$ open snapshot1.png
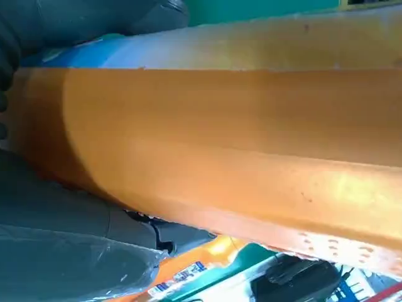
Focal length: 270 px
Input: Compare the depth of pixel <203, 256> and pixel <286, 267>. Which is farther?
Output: pixel <286, 267>
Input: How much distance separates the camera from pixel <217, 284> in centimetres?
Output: 79.0 cm
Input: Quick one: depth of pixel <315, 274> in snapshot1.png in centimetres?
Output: 80.6 cm
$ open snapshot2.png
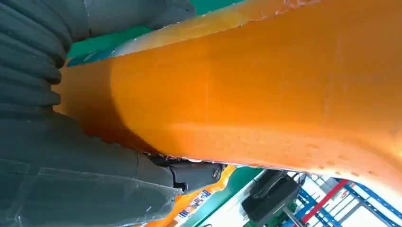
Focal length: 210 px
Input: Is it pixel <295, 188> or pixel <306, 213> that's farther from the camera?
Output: pixel <306, 213>
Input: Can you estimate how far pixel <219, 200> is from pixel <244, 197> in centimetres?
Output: 21.0 cm
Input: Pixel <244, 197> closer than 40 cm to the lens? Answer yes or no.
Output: no
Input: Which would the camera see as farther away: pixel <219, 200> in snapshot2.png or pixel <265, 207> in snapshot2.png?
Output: pixel <265, 207> in snapshot2.png
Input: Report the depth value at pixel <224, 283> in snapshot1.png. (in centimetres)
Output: 81.9 cm
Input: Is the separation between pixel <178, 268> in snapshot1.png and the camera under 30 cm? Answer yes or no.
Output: no
